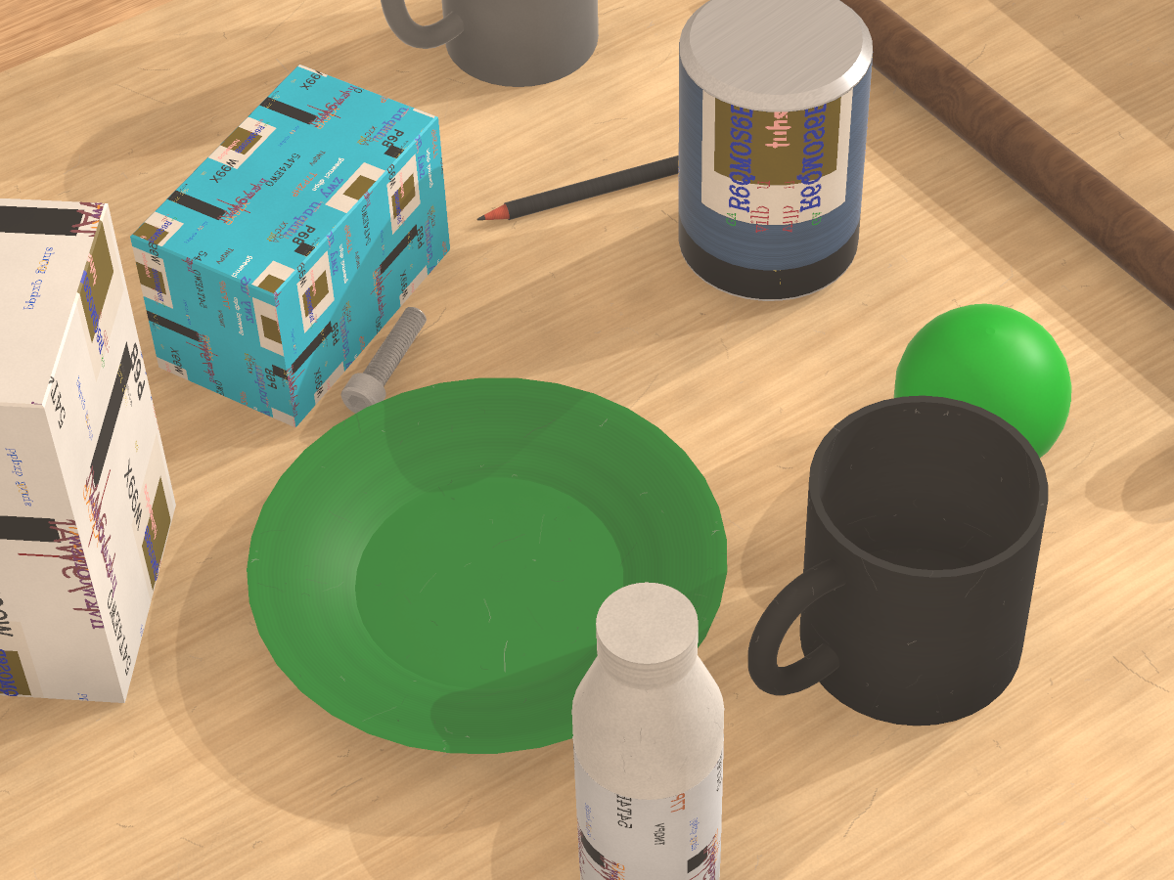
When you look at this photo, can you tell me which of the two, the pen located at (585, 190) or pixel (1015, 494), is positioned farther away from the camera that took it?
[1] the pen located at (585, 190)
[2] pixel (1015, 494)
Answer:
1
Depth estimate for the bottle located at (648, 744), please.
[1] 77 cm
[2] 153 cm
Answer:
1
What is the distance between the camera and the ball located at (992, 369)?
[1] 474 cm
[2] 161 cm
[3] 276 cm
[4] 93 cm
Answer:
4
